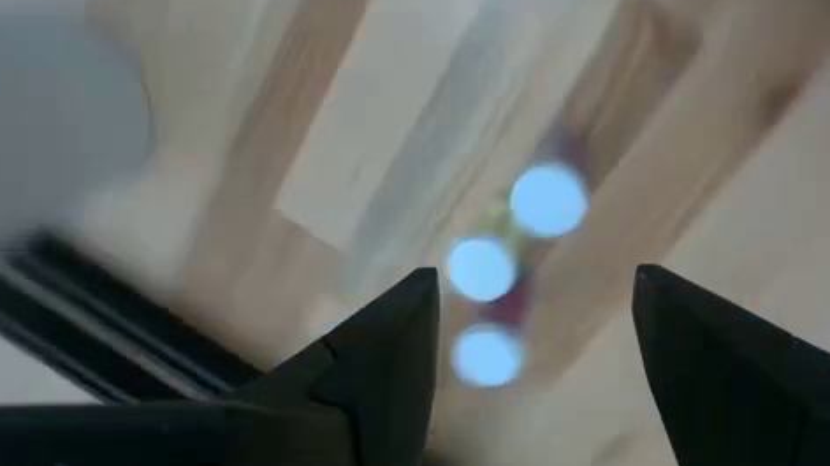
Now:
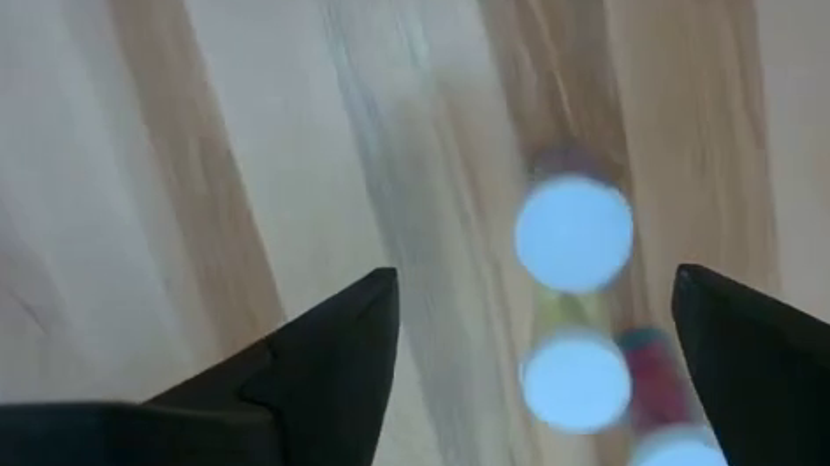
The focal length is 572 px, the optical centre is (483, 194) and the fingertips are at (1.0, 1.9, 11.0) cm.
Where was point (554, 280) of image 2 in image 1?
[518, 219]
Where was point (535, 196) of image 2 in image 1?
[541, 166]
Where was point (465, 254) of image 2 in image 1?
[473, 140]
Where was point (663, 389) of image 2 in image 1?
[515, 307]
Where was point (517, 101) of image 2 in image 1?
[579, 94]
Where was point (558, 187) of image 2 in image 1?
[563, 175]
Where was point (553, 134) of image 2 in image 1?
[579, 129]
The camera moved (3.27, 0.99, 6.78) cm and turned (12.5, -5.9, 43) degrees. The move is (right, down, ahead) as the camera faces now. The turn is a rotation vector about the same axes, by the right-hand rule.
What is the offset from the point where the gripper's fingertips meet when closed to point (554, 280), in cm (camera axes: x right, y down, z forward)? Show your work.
Same point in image 1: (518, 219)
Lens distortion: small
With the camera's turn undone = (518, 219) rotated by (-12.5, 5.9, -43) degrees = (628, 282)
Parallax in x = 628 - 554 = 74 px
Pixels from centre = 628 - 483 = 145 px
Depth = (focal length × move right - pixels from centre × move ahead) / parallax = (572 × 3.27 - 145 × 6.78) / 74 = (1870.44 - 983.1) / 74 = 887.34 / 74 = 12.0 cm
Right of the camera = (x - centre x) × depth / focal length = (554 - 483) × 12.0 / 572 = 1.5 cm
Down from the camera = (y - centre y) × depth / focal length = (280 - 194) × 12.0 / 572 = 1.8 cm
From the fingertips = (right, down, depth) - fingertips = (1.5, 1.8, 12.0) - (1.0, 1.9, 11.0) = (0.5, -0.1, 1.0) cm
Between the fingers? maybe
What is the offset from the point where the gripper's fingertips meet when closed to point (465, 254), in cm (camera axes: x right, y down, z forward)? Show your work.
Same point in image 1: (473, 140)
Lens distortion: small
With the camera's turn undone = (473, 140) rotated by (-12.5, 5.9, -43) degrees = (538, 254)
Parallax in x = 538 - 465 = 73 px
Pixels from centre = 538 - 483 = 55 px
Depth = (focal length × move right - pixels from centre × move ahead) / parallax = (572 × 3.27 - 55 × 6.78) / 73 = (1870.44 - 372.9) / 73 = 1497.54 / 73 = 20.5 cm
Right of the camera = (x - centre x) × depth / focal length = (465 - 483) × 20.5 / 572 = -0.6 cm
Down from the camera = (y - centre y) × depth / focal length = (254 - 194) × 20.5 / 572 = 2.2 cm
From the fingertips = (right, down, depth) - fingertips = (-0.6, 2.2, 20.5) - (1.0, 1.9, 11.0) = (-1.6, 0.3, 9.5) cm
Between the fingers? no
